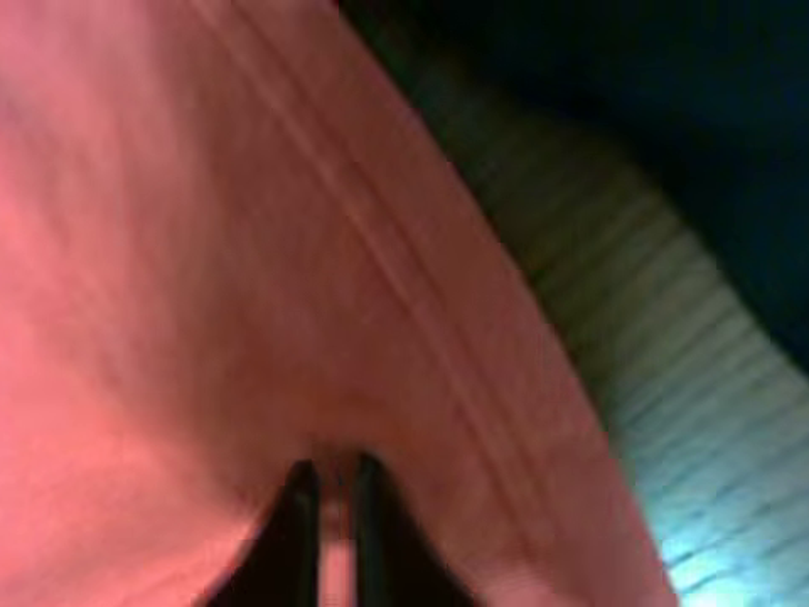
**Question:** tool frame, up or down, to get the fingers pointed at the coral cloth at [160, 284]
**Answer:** Up

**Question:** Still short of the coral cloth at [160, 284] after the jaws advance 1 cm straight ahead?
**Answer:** Yes

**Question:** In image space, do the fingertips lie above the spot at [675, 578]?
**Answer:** Yes

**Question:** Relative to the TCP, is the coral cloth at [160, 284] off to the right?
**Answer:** No

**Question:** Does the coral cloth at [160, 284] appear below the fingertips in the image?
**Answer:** No

